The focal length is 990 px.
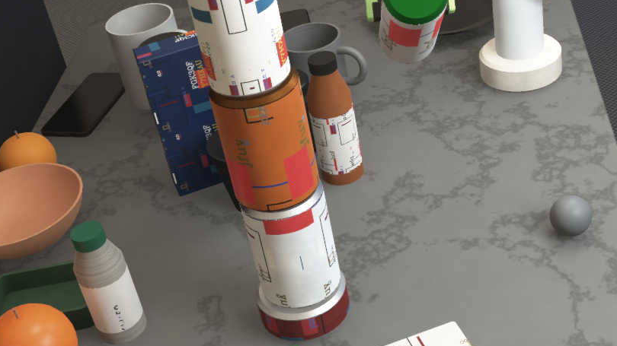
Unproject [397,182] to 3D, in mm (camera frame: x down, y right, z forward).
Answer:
(11, 97, 1078)

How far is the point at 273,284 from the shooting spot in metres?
0.874

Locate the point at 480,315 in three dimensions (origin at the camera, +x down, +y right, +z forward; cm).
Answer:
(12.9, 15.5, 89.1)

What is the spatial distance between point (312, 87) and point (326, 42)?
24.7 centimetres

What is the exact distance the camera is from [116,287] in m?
0.907

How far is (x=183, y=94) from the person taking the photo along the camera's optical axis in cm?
106.2

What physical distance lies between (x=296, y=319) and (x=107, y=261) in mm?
180

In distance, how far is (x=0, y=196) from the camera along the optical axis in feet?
3.752

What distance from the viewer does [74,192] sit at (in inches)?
44.11

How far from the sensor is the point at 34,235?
1.028 meters

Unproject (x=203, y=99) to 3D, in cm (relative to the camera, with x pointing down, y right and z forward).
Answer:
(-8.0, -11.5, 107.3)

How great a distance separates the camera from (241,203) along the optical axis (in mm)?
836

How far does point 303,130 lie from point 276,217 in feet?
0.260

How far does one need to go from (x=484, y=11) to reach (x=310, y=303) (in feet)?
2.090

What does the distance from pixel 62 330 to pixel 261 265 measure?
190mm

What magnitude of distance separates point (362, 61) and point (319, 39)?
0.091m

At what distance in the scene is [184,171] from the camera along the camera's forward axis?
111.1 cm

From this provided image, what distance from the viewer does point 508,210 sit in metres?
1.007
